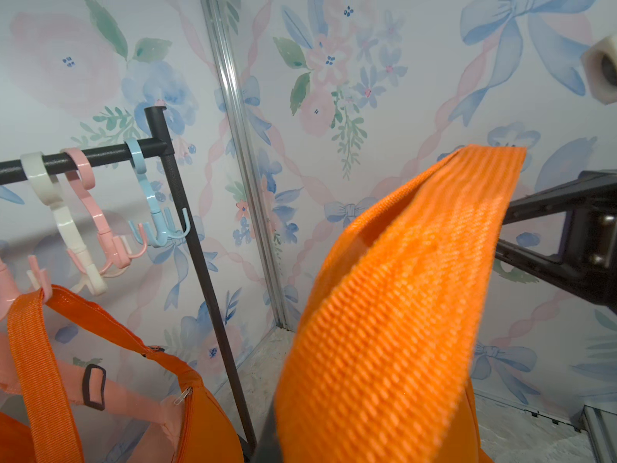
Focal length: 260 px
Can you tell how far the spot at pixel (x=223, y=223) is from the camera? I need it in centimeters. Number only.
67.9
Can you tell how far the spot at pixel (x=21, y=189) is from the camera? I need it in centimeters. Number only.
36.1
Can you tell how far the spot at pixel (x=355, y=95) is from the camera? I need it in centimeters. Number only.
52.4
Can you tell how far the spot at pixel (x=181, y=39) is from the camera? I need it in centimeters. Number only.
55.1
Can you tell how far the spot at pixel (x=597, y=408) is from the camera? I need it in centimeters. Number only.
52.2
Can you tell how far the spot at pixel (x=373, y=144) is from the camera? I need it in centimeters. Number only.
54.3
